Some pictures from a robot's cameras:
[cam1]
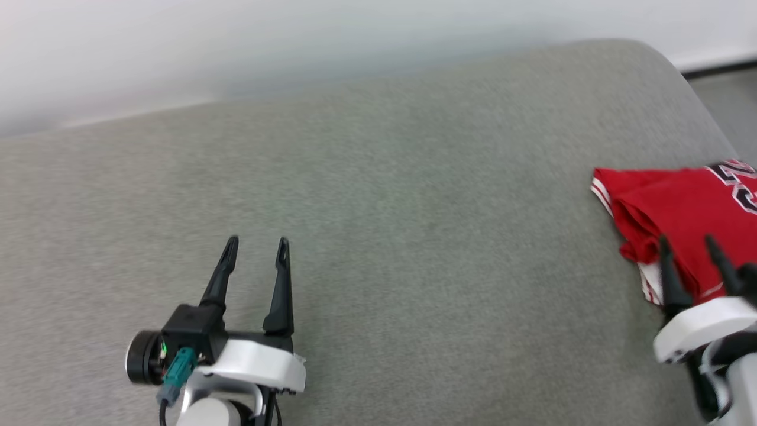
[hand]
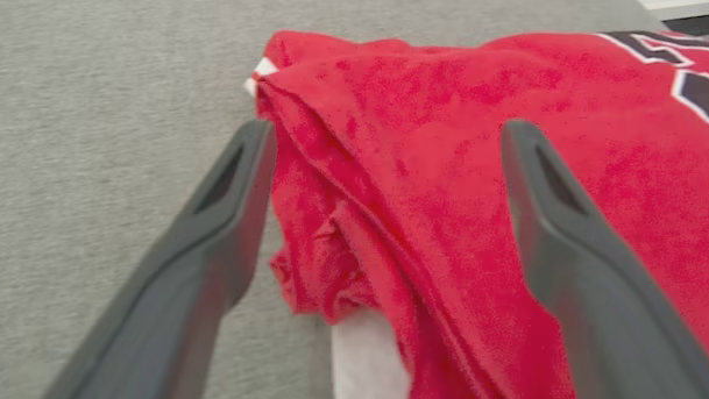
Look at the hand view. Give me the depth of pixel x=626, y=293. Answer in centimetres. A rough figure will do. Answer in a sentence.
Its depth is about 7 centimetres.
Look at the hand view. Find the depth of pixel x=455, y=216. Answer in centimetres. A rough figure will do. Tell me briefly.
Estimated at 15 centimetres.
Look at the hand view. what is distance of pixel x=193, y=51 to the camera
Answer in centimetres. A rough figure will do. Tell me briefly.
Looks like 25 centimetres.
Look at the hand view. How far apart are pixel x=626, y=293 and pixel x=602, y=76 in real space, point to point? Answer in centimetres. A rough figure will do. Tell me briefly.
15 centimetres or so.
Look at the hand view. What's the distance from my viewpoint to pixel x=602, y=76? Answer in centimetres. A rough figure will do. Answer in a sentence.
The depth is 20 centimetres.
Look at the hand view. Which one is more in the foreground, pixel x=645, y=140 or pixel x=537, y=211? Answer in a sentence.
That would be pixel x=537, y=211.
